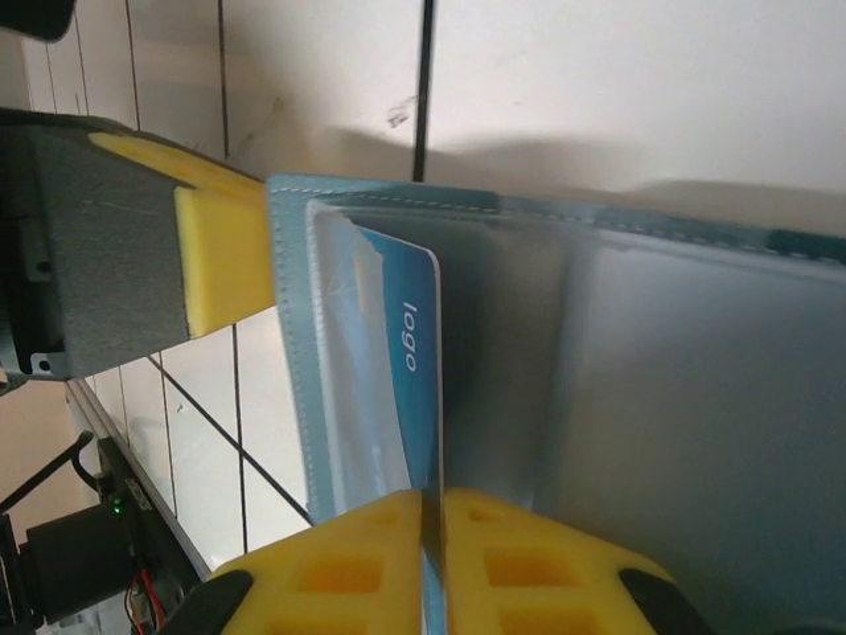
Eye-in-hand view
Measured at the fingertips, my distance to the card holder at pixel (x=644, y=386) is 4.2 centimetres.
